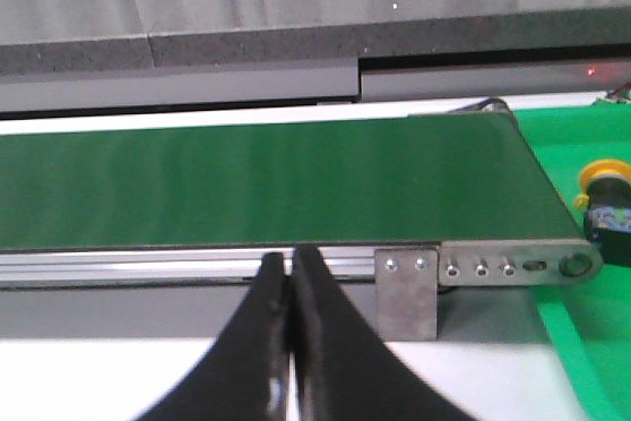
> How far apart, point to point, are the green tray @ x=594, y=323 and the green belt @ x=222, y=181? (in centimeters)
The vector from the green tray @ x=594, y=323 to the green belt @ x=222, y=181 has a length of 22.8 centimeters.
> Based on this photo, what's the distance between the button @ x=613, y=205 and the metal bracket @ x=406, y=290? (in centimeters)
The vector from the button @ x=613, y=205 to the metal bracket @ x=406, y=290 has a length of 15.3 centimeters.
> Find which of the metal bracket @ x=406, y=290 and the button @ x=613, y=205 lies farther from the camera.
From the camera's viewpoint, the farther of the metal bracket @ x=406, y=290 and the button @ x=613, y=205 is the button.
